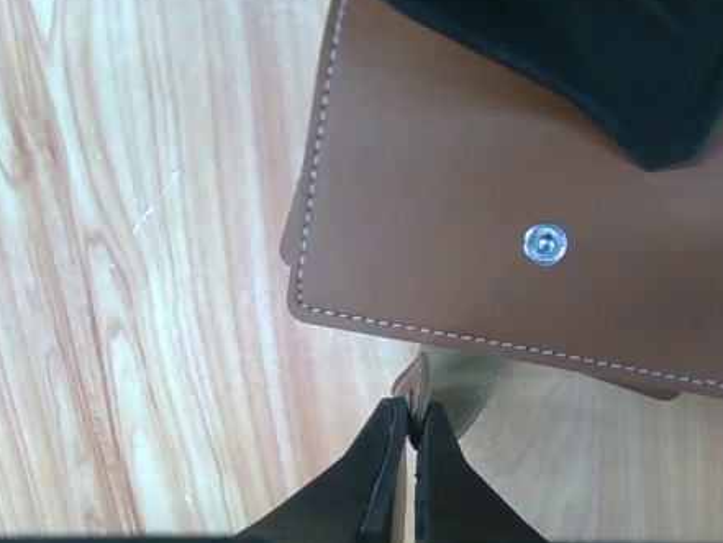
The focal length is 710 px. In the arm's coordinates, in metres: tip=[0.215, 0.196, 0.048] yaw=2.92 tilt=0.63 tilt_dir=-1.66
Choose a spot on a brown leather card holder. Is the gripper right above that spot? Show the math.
Brown leather card holder: pixel (454, 158)
Going straight down, the gripper lands at: (429, 377)
Gap right in the image ≈ 0.009 m
Gap up in the image ≈ 0.053 m
Image right, in the arm's axes = (cos(yaw), sin(yaw)) = (cos(2.92), sin(2.92)) = (-0.976, 0.220)
Image up, in the arm's axes = (-sin(yaw), cos(yaw)) = (-0.220, -0.976)
Move = gap right × image right + gap up × image up = 0.009 × (-0.976, 0.220) + 0.053 × (-0.220, -0.976) = (-0.020, -0.050) m
New position = tip + move = (0.215, 0.196) + (-0.020, -0.050) = (0.195, 0.146) m
Length of the move = √((-0.020)² + (-0.050)²) = 0.054 m
Lined up (within 0.02 m)? 0.054 ≥ 0.02, so no
